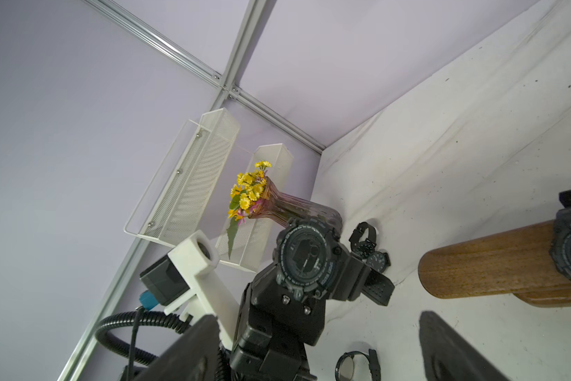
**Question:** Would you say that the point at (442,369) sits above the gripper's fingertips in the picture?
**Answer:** no

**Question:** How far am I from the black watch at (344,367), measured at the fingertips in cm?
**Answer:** 37.6 centimeters

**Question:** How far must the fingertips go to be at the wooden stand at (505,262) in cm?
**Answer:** 20.3 centimeters

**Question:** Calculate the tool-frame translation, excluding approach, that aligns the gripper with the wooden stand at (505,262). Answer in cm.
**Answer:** 16.8 centimeters to the right, 5.7 centimeters down

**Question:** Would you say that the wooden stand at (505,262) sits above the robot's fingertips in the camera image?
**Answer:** yes

